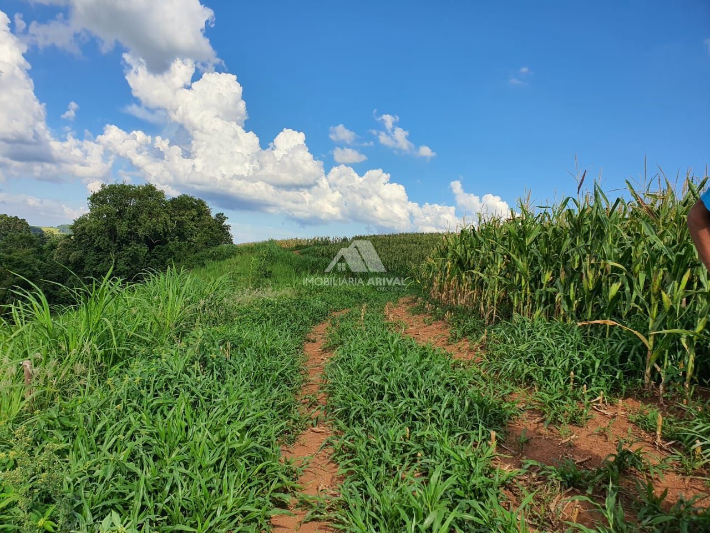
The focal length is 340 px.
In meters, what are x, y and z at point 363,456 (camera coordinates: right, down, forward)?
(0.06, 1.31, 2.39)

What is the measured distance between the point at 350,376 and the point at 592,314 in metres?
2.87

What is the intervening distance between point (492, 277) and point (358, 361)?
2723 millimetres

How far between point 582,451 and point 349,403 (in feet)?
5.87

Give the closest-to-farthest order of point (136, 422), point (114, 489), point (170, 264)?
point (114, 489) → point (136, 422) → point (170, 264)

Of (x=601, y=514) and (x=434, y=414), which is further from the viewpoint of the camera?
(x=434, y=414)

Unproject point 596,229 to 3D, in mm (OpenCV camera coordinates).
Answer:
(2732, -423, 3895)

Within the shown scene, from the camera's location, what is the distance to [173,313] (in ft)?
15.0

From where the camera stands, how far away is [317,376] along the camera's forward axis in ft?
12.8

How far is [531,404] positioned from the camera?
3029 mm

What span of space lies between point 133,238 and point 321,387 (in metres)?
28.9

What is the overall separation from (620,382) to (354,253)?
38.5 ft

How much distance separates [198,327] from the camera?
4.71 meters

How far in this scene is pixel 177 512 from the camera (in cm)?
184

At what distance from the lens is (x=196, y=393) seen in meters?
2.90

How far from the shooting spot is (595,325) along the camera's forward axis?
12.8ft

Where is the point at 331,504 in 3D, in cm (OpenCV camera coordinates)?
(-14, 145, 209)

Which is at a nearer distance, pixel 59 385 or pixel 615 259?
pixel 59 385

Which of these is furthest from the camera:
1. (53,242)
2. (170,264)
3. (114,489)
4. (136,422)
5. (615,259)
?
(53,242)

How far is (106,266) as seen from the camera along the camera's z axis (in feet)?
80.6

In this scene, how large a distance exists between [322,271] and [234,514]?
10.2m

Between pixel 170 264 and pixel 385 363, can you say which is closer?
pixel 385 363

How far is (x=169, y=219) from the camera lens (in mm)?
27422
